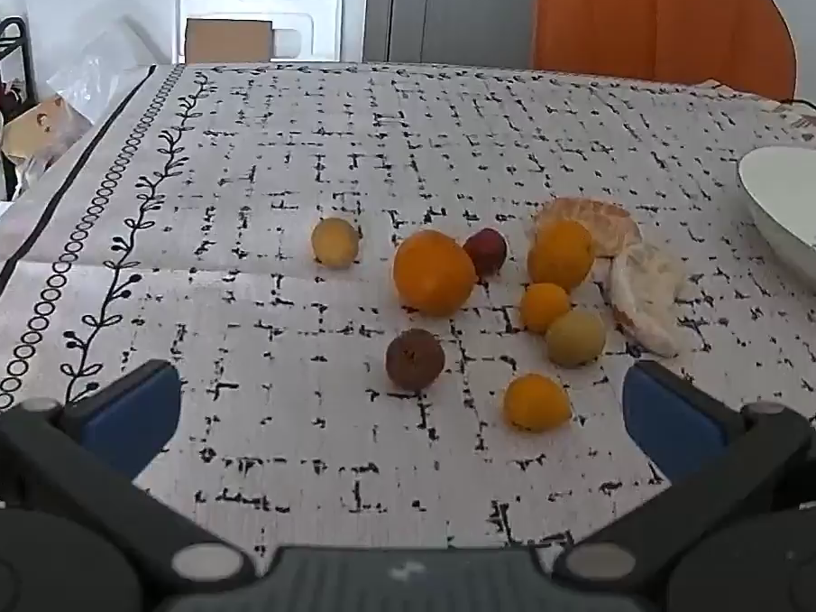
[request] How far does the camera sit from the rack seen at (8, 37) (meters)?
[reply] 1.649 m, roughly.
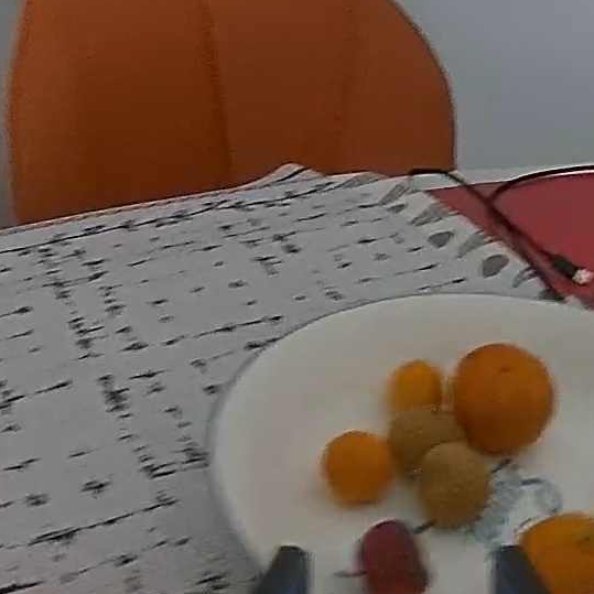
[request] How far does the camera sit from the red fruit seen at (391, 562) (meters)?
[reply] 0.238 m, roughly.
